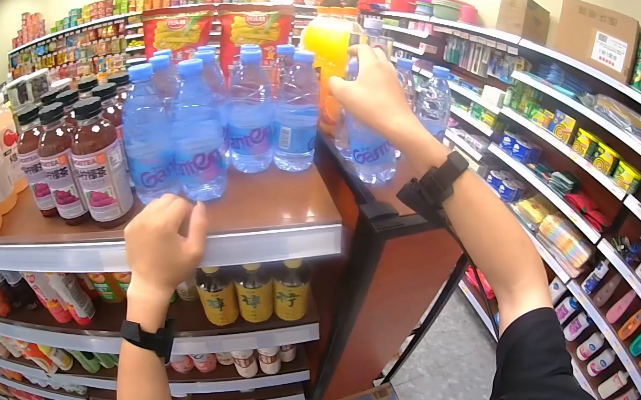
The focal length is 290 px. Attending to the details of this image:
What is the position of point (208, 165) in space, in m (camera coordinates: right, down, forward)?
(-0.146, -0.045, 0.363)

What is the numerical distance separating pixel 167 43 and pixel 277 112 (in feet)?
1.387

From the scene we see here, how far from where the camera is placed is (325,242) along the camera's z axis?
392 mm

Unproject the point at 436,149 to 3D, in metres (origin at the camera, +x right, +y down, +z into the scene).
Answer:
(0.120, -0.052, 0.284)

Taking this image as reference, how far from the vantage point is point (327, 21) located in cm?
59.4

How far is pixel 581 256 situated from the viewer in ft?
3.444

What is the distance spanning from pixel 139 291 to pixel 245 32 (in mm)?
616

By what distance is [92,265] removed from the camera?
0.300 meters

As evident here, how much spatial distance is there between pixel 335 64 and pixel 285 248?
37.9 centimetres

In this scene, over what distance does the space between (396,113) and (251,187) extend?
0.287 metres

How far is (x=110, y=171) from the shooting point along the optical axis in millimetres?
294

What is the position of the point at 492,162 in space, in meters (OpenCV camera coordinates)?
(1.159, -0.249, 1.724)

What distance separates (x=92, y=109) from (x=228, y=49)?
44.4 centimetres

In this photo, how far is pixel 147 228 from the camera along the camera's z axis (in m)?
0.281

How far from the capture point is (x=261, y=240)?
0.367 metres

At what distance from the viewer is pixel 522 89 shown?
1356 millimetres

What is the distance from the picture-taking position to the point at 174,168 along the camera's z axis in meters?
0.363

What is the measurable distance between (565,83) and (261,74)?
1.772 m
